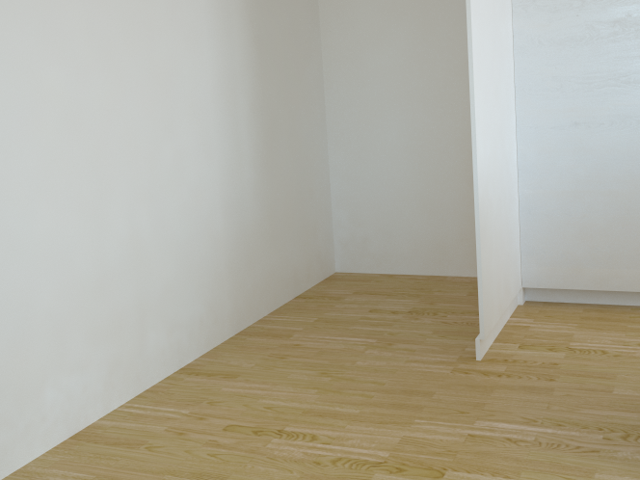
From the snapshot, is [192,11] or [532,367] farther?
[192,11]

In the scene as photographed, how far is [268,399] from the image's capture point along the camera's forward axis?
3.62 m

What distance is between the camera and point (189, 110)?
4103mm

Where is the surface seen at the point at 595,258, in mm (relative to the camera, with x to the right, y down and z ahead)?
(1462, 97, 4596)

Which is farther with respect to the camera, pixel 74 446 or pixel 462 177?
pixel 462 177

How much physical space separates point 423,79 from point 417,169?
57 cm

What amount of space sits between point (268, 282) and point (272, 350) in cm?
72

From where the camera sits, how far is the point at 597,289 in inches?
182

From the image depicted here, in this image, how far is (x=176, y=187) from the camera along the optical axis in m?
4.01

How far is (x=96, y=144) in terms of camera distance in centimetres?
346

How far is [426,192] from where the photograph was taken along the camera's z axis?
551 centimetres

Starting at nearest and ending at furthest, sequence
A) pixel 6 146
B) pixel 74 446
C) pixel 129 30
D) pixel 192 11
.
pixel 6 146 < pixel 74 446 < pixel 129 30 < pixel 192 11

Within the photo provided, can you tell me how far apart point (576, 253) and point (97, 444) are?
2696mm

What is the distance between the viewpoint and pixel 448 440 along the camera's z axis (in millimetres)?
3132

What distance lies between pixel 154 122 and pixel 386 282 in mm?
2186

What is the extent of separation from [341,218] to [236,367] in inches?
77.4

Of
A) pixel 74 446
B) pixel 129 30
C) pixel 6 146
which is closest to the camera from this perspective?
pixel 6 146

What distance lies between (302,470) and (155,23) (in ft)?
6.85

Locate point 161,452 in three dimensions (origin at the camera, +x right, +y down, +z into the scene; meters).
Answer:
(-0.58, 0.78, 3.17)

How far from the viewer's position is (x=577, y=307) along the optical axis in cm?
468

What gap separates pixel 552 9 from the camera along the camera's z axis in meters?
4.42

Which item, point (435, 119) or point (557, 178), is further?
point (435, 119)

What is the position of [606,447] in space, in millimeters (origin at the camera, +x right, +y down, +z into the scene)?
(981, 709, 2999)
